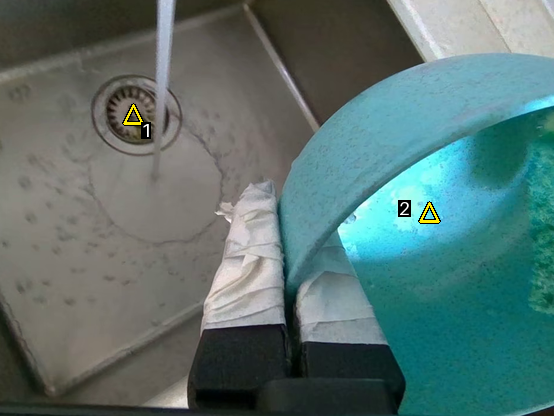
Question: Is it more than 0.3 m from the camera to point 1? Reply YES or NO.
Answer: YES

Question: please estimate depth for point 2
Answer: 0.18 m

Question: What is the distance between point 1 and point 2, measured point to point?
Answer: 0.44 m

